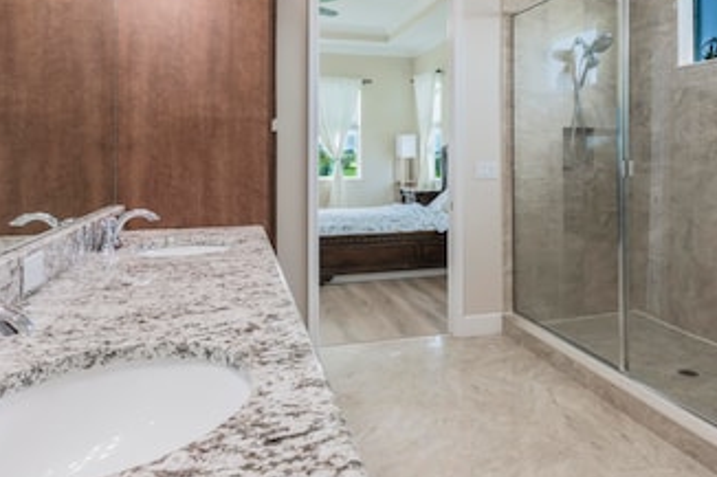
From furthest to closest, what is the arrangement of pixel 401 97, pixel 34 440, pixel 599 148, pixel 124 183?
pixel 401 97 → pixel 599 148 → pixel 124 183 → pixel 34 440

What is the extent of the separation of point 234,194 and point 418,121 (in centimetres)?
597

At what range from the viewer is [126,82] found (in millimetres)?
2357

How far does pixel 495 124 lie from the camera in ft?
11.5

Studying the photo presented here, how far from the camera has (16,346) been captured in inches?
39.0

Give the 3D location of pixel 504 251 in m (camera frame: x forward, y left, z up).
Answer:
(3.63, -0.97, -0.07)

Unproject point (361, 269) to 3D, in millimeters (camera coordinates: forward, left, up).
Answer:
(5298, -72, -243)

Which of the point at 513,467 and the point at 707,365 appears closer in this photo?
the point at 513,467

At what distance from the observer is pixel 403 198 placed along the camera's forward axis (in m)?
7.92

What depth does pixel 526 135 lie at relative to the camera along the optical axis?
11.4ft

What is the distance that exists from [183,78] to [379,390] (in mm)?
1740

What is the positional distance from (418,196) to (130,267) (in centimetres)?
599

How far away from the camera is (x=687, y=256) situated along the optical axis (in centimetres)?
308

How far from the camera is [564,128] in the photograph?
3.38 metres

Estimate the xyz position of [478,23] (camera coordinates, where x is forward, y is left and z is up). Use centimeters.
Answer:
(336, -77, 138)

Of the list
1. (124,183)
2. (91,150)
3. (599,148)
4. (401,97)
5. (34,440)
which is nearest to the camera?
(34,440)

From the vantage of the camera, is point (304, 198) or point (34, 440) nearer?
point (34, 440)

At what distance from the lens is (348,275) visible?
5.35 m

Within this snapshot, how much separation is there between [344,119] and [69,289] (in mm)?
7004

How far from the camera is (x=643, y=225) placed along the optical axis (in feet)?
10.5

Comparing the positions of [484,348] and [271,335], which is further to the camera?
[484,348]

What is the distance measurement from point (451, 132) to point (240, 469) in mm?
3109

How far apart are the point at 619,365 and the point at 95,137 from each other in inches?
97.1
